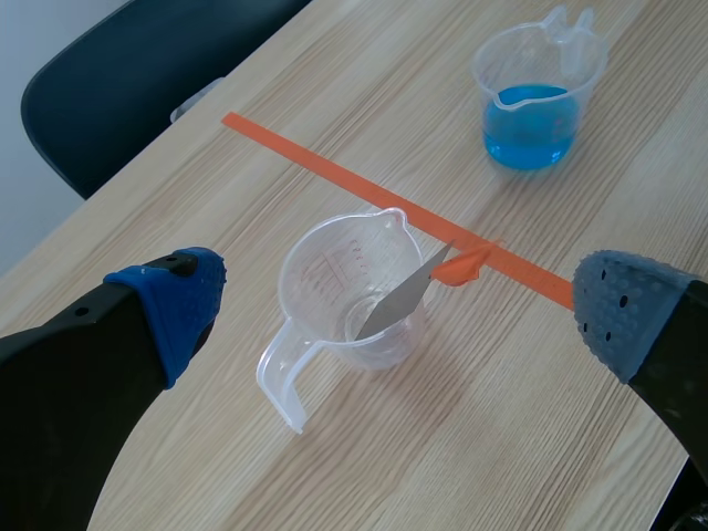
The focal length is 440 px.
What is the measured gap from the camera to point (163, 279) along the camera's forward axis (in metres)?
0.089

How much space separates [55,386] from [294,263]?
0.742ft

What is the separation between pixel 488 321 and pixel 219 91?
17.64 inches

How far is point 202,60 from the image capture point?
2.087 feet

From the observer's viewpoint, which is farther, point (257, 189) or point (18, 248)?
point (18, 248)

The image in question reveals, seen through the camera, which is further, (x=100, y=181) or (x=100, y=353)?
(x=100, y=181)

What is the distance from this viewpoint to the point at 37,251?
0.485 metres

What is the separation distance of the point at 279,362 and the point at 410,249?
0.106 meters

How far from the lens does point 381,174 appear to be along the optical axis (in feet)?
1.372

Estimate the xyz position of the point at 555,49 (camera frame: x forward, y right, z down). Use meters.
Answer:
(0.350, 0.161, -0.182)

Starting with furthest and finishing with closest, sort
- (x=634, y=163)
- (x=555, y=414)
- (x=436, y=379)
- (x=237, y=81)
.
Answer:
(x=237, y=81) > (x=634, y=163) > (x=436, y=379) > (x=555, y=414)

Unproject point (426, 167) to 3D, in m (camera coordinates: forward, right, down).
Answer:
(0.409, 0.064, -0.100)

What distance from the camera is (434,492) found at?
0.903 ft

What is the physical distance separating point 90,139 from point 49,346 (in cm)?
62.2

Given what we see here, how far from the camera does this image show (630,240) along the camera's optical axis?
0.327m

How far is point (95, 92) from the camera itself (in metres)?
0.567

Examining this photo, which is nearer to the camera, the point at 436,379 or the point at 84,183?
the point at 436,379

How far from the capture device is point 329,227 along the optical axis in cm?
29.2

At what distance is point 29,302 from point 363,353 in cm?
38.8

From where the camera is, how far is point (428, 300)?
1.122ft

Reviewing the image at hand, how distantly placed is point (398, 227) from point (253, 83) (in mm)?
372

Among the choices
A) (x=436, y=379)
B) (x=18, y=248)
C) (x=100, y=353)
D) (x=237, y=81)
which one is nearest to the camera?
(x=100, y=353)

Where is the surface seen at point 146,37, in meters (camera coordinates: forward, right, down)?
(0.591, -0.290, -0.325)
